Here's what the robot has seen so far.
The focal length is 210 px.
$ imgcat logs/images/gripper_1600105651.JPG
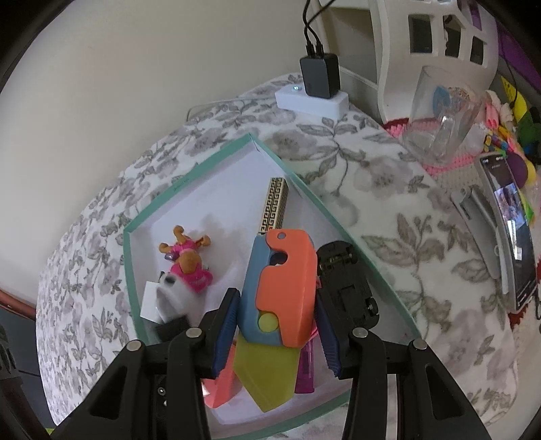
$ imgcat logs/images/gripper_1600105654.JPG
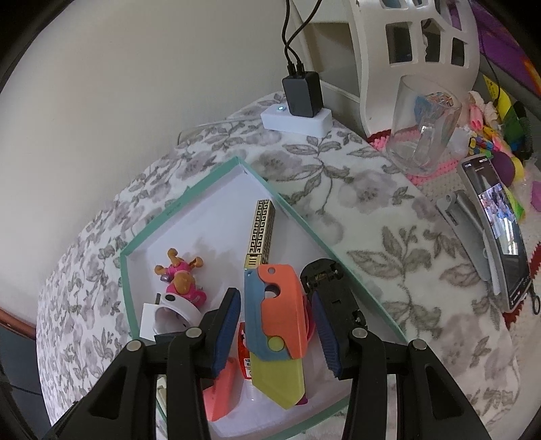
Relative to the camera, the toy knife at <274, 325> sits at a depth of 12.8cm.
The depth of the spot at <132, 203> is 35.9cm.
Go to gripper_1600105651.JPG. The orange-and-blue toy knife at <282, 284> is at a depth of 11.0cm.
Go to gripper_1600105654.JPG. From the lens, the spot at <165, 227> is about 27.3cm away.
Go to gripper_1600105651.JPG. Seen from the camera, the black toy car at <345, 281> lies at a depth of 14.6cm.
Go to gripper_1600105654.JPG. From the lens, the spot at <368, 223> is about 19.8cm away.
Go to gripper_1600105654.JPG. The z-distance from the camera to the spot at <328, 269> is 16.5cm.
